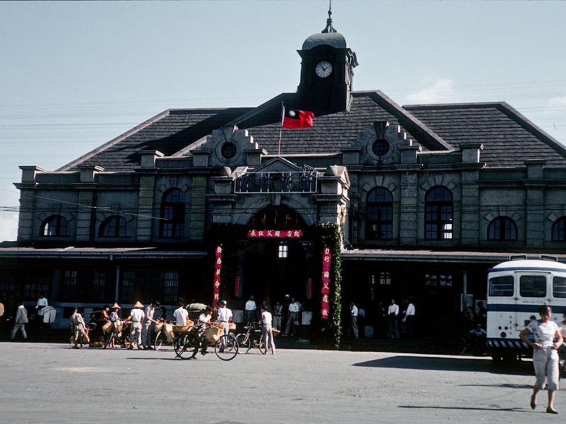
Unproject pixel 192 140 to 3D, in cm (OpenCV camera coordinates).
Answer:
(-525, -414, 3956)

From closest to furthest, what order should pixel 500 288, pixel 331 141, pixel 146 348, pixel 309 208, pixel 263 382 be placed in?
1. pixel 263 382
2. pixel 500 288
3. pixel 146 348
4. pixel 309 208
5. pixel 331 141

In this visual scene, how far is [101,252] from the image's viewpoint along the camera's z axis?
32635mm

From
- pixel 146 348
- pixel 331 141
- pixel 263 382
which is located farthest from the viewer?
pixel 331 141

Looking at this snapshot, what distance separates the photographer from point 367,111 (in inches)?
1481

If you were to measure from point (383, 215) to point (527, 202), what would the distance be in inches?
264

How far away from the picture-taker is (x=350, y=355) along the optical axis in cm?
2472

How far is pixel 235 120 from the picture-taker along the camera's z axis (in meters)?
39.0

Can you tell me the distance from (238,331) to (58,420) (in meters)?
20.2

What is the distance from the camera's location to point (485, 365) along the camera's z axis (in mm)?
21900

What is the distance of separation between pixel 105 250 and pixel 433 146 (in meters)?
16.9

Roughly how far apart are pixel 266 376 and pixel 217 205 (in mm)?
15634

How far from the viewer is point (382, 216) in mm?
33750

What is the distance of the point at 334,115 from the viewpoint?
37.9 meters

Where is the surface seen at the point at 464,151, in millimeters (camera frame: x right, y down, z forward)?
(8610, -2880, 32491)

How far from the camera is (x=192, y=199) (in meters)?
35.7

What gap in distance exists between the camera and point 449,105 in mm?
38496

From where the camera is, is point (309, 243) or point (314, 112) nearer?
point (309, 243)

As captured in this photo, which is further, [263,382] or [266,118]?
[266,118]

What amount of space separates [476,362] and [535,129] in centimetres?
1644

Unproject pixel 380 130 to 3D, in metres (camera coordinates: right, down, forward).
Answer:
(4.76, -4.01, 33.66)

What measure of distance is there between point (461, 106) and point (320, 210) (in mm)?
13057
